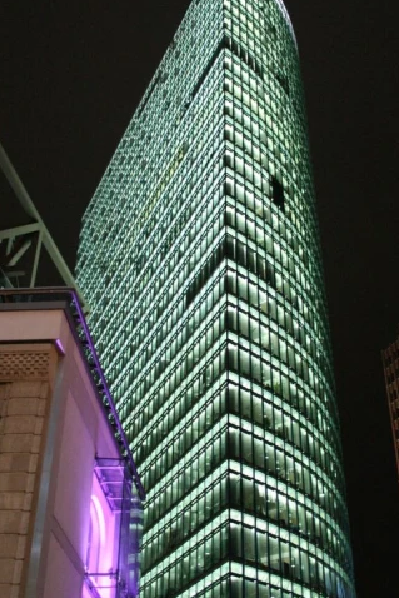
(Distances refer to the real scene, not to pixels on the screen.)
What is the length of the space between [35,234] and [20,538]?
2491cm

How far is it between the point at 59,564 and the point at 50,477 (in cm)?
235

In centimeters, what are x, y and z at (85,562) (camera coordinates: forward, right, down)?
(2402, -327, 759)

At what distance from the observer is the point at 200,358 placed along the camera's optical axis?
3117 inches

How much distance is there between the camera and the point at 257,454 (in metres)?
71.0

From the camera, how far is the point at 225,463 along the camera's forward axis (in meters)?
68.6

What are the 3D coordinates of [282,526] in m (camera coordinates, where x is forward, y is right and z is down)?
(69.45, 7.08, 19.28)

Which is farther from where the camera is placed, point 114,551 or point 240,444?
point 240,444

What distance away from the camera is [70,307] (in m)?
23.8

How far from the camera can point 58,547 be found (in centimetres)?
2123

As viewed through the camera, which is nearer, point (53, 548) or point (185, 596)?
point (53, 548)

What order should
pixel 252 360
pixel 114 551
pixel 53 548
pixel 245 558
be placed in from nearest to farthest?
1. pixel 53 548
2. pixel 114 551
3. pixel 245 558
4. pixel 252 360

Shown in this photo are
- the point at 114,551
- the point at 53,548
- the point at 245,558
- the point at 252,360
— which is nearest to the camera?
the point at 53,548

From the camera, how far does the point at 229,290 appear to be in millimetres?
77537

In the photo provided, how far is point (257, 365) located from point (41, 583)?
2264 inches

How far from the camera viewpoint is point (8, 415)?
70.6ft

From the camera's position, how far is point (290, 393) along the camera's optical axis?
3129 inches

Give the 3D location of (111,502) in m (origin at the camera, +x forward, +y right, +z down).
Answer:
(28.14, -2.97, 6.91)

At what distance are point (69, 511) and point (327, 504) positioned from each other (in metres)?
60.2

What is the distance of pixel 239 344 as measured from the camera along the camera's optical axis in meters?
75.5

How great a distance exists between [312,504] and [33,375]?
57.7 m

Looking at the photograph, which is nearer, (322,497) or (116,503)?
(116,503)

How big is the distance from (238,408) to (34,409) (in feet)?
169
